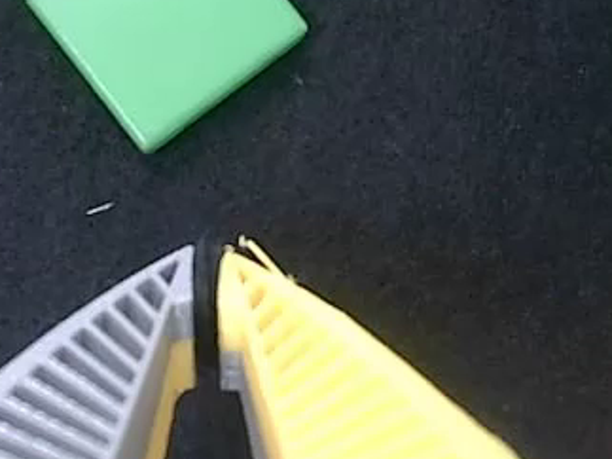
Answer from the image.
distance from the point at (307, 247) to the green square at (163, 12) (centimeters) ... 4.7
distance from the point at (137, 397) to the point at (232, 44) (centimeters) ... 6.5
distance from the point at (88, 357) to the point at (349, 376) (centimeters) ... 3.2
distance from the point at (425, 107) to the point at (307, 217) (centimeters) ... 2.9
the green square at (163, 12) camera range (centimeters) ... 14.0
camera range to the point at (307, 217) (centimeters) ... 15.0
